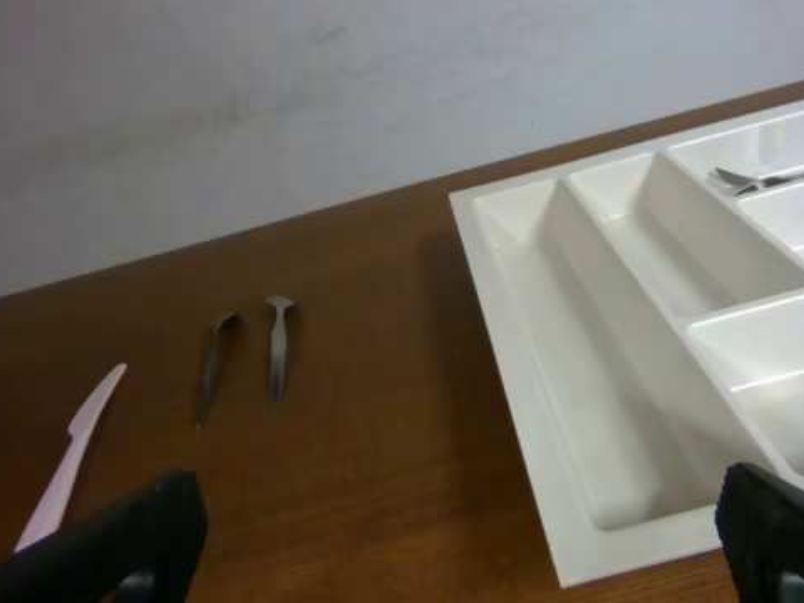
jaw alignment to the pale pink knife @ (46, 520) = 26 cm to the left / 19 cm down.
axial distance tip to the pale pink knife @ (46, 520) = 17 cm.
tool tip to the metal utensil @ (275, 300) = 42 cm.
